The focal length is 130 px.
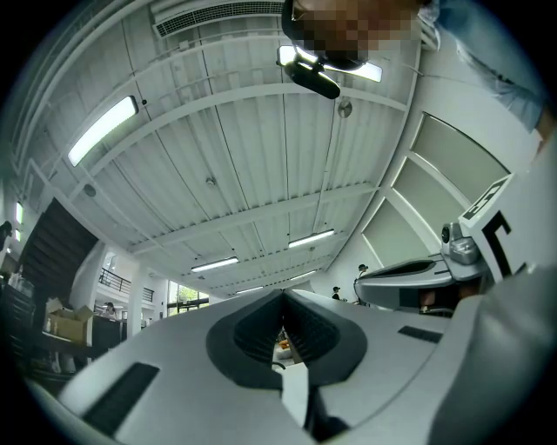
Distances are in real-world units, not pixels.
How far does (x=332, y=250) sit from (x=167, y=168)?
5.270 metres

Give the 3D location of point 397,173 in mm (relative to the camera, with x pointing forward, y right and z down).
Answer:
(2008, 2351, -1009)

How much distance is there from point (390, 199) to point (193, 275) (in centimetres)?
564.9

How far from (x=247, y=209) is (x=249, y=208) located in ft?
0.147

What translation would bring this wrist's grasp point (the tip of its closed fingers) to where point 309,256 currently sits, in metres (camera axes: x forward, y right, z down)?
(4.520, 1.065, 1.167)

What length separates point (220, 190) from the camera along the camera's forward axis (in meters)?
1.801

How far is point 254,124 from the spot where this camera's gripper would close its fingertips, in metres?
1.679

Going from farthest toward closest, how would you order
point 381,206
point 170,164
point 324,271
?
point 324,271 > point 381,206 > point 170,164

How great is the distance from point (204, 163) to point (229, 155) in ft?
1.127

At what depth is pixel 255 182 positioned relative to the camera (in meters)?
1.870

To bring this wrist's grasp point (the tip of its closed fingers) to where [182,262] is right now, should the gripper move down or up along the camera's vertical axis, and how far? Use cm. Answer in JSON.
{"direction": "down", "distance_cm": 95.0}

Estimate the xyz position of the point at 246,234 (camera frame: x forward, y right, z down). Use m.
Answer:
(2.735, -0.708, 0.230)

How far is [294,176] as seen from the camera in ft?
6.484

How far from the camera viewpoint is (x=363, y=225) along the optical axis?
11.301ft

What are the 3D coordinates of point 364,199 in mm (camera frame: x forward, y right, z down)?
(2828, 2039, -584)

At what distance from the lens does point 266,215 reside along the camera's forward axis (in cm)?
219.1

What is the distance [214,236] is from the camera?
8.219 ft

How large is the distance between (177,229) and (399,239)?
4665 millimetres

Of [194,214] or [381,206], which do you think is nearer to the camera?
[194,214]

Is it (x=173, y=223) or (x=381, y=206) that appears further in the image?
(x=381, y=206)

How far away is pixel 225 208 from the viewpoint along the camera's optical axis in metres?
2.081

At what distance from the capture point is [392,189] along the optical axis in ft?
7.314

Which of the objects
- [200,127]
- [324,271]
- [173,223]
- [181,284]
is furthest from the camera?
[324,271]

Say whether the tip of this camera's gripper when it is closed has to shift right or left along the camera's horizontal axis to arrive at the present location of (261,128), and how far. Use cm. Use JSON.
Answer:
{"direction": "left", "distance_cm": 22.2}

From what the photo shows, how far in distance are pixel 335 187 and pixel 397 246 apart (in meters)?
2.092

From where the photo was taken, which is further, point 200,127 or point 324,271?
point 324,271

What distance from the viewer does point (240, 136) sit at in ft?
4.334
